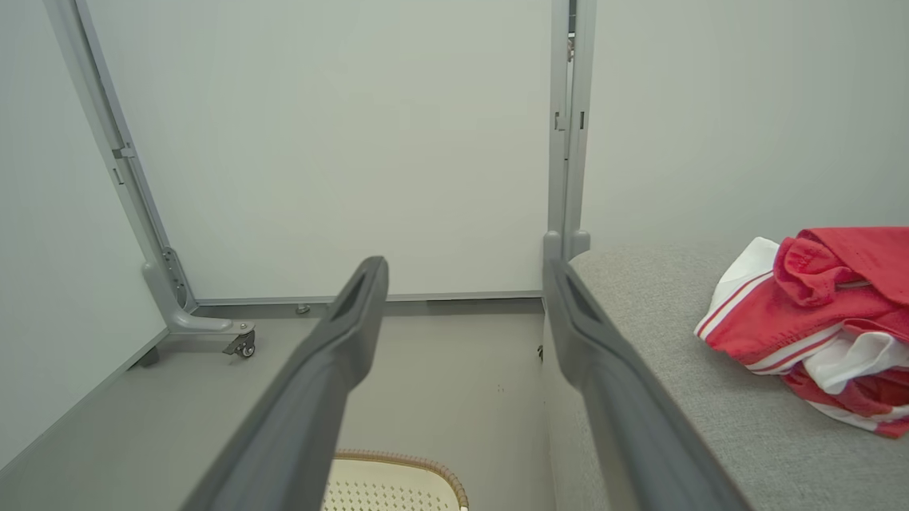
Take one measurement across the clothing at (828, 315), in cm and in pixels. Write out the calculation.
Actual size ≈ 14.3 cm
Edge pixels: (828, 227), (828, 417)
Size in the image = 417 − 227 = 190 px
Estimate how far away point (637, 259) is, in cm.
50.9
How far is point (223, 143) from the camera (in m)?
0.875
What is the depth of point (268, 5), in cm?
75.8
